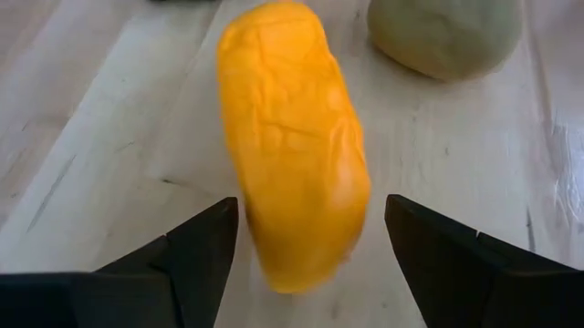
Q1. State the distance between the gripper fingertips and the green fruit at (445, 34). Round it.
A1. 10 centimeters

